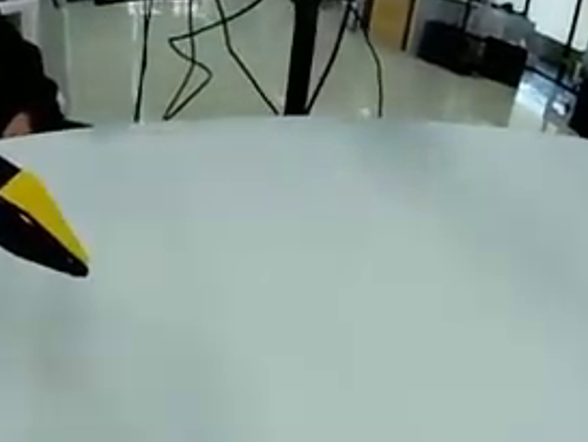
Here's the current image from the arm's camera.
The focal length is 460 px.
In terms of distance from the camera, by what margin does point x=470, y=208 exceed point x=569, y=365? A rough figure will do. 14 cm
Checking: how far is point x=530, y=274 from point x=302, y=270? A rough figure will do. 18 cm
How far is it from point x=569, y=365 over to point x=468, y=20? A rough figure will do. 498 cm
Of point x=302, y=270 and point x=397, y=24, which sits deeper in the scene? point x=397, y=24
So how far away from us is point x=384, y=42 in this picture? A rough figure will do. 460 cm
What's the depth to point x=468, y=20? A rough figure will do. 432 cm
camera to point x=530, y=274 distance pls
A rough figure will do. 31 cm
